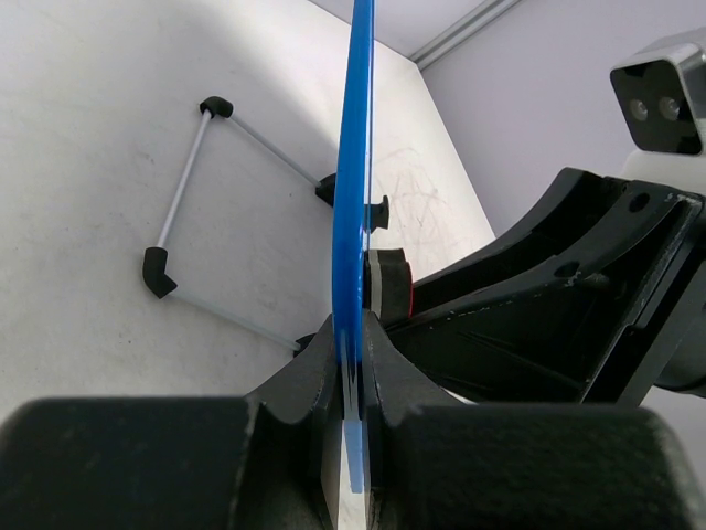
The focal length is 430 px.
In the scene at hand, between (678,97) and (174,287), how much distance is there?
0.238 metres

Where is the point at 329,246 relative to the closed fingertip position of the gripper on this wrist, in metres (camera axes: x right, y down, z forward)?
(-0.021, -0.038, 0.208)

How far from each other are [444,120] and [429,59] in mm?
117

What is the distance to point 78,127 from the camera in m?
0.227

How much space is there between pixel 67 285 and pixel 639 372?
9.25 inches

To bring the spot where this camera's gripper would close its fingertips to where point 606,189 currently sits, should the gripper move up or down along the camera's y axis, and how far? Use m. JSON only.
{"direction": "up", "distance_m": 0.053}

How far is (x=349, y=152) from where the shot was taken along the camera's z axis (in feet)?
0.315

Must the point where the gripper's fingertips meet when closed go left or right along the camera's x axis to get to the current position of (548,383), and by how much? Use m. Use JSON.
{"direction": "right", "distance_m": 0.075}

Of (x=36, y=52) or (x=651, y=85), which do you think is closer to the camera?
(x=651, y=85)

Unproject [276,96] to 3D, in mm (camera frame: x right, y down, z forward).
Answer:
(-72, -156, 384)

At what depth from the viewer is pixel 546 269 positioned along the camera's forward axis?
0.161 meters

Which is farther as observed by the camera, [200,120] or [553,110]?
[553,110]

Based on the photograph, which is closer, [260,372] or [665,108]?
[665,108]

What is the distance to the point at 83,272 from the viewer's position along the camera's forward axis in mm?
200

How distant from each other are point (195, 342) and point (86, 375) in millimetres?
55

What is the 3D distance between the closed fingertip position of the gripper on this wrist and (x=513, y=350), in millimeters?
66

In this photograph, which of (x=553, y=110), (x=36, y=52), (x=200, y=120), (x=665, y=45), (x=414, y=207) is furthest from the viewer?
(x=553, y=110)

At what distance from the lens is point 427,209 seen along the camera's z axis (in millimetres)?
555

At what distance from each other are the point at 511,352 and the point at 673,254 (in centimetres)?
6.3

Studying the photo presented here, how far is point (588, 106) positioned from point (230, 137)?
634 millimetres

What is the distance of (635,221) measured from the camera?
148 millimetres

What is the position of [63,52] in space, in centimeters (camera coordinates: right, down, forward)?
(-16.3, -12.2, 23.8)

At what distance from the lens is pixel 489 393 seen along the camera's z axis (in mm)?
172

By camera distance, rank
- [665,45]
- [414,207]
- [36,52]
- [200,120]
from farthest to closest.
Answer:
[414,207], [200,120], [36,52], [665,45]

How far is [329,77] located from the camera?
0.481 m

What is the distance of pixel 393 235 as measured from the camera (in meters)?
0.453

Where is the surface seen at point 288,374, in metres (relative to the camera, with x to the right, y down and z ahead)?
(-0.014, 0.022, 0.091)
